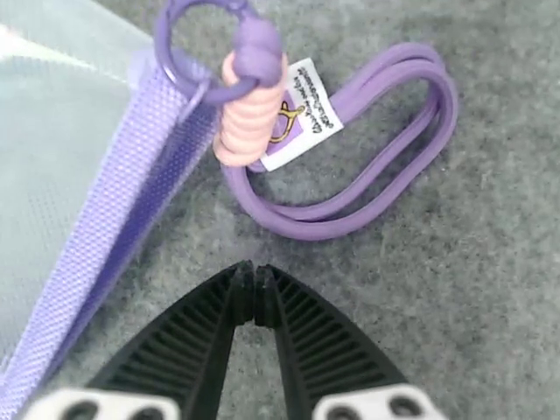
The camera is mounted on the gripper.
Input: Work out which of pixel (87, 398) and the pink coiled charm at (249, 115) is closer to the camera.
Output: Pretty sure it's pixel (87, 398).
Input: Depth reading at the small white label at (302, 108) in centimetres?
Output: Around 12.7 centimetres.
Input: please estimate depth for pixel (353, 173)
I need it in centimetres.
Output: Close to 13.6 centimetres.
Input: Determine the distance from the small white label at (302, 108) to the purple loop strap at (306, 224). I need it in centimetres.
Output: The distance is about 3.8 centimetres.
